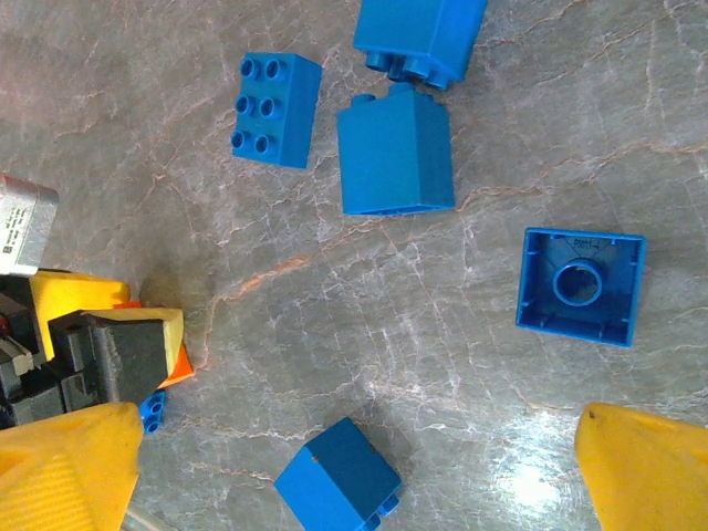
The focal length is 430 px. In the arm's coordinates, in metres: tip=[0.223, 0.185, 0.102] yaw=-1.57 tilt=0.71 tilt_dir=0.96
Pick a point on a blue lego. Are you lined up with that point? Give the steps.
Blue lego: at (581, 277)
Spot straight below the gripper: (493, 340)
Error right in the image ≈ 0.032 m
Error up in the image ≈ 0.027 m
Image right, in the arm's axes = (cos(yaw), sin(yaw)) = (cos(-1.57), sin(-1.57)) = (0.001, -1.000)
Image up, in the arm's axes = (-sin(yaw), cos(yaw)) = (1.000, 0.001)
Move = error right * image right + error up * image up = 0.032 * (0.001, -1.000) + 0.027 * (1.000, 0.001) = (0.027, -0.032) m
Target = tip + move = (0.223, 0.185) + (0.027, -0.032) = (0.250, 0.153) m
Length of the move = sqrt(0.027^2 + (-0.032)^2) = 0.042 m
Lined up (within 0.02 m)? 0.042 >= 0.02, so no
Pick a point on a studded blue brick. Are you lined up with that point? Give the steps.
Studded blue brick: at (277, 102)
Spot straight below the gripper: (493, 340)
Error right in the image ≈ -0.088 m
Error up in the image ≈ 0.098 m
Image right, in the arm's axes = (cos(yaw), sin(yaw)) = (cos(-1.57), sin(-1.57)) = (0.001, -1.000)
Image up, in the arm's axes = (-sin(yaw), cos(yaw)) = (1.000, 0.001)
Move = error right * image right + error up * image up = -0.088 * (0.001, -1.000) + 0.098 * (1.000, 0.001) = (0.098, 0.088) m
Target = tip + move = (0.223, 0.185) + (0.098, 0.088) = (0.321, 0.273) m
Length of the move = sqrt(0.098^2 + 0.088^2) = 0.132 m
Lined up (within 0.02 m)? 0.132 >= 0.02, so no
